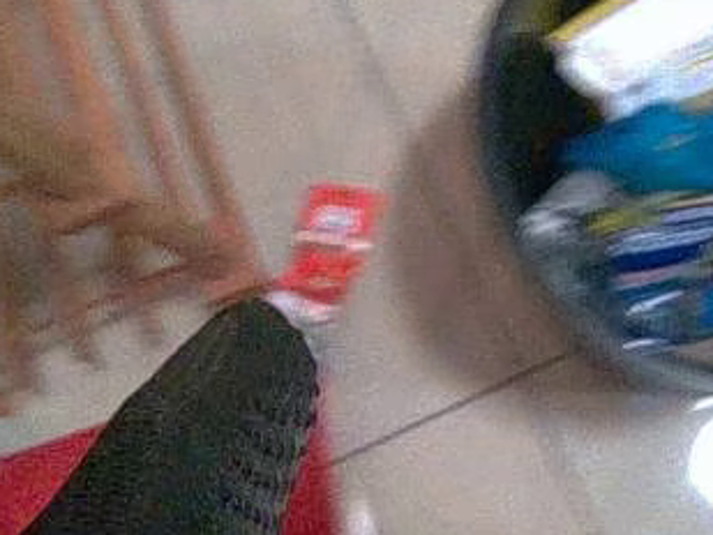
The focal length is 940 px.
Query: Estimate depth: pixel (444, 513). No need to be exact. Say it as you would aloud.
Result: sixty-four centimetres
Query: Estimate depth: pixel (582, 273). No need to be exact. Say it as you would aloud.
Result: forty-nine centimetres
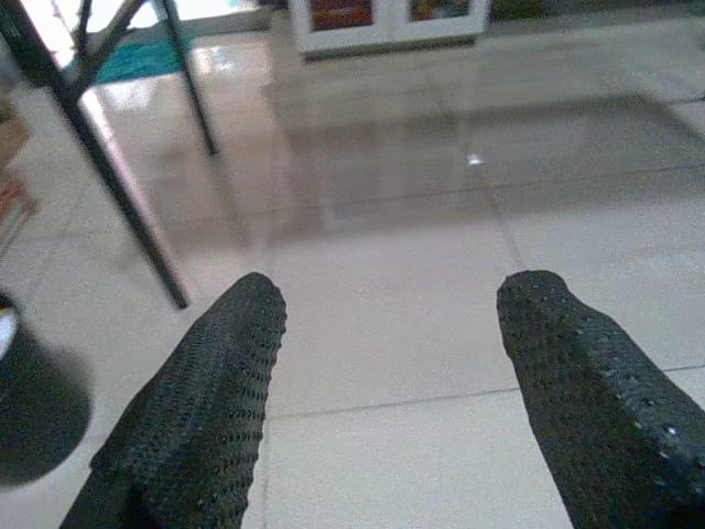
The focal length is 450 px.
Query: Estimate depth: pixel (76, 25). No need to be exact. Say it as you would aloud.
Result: sixty-seven centimetres
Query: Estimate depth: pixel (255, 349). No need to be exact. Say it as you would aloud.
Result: seven centimetres
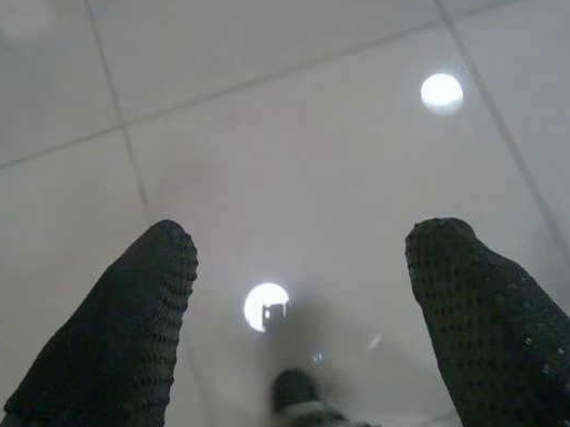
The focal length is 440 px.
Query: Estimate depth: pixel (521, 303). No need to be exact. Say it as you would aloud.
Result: seven centimetres
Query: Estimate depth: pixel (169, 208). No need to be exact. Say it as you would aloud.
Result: sixty-six centimetres
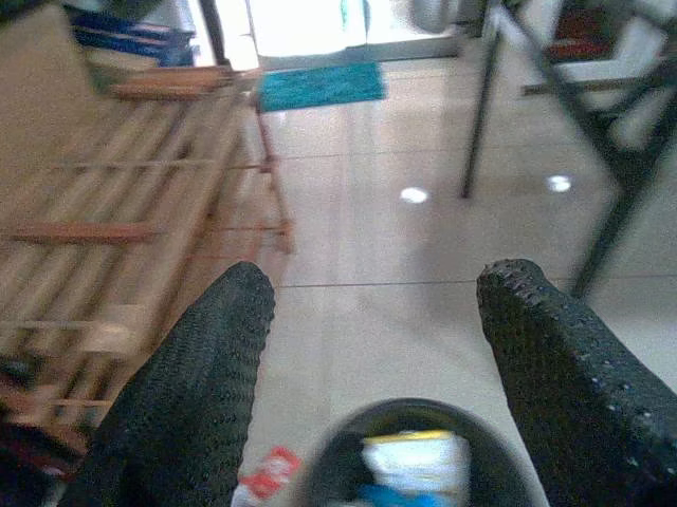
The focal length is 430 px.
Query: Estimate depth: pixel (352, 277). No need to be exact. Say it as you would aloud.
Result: one hundred two centimetres
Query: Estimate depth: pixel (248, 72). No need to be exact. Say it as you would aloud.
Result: eighty-two centimetres
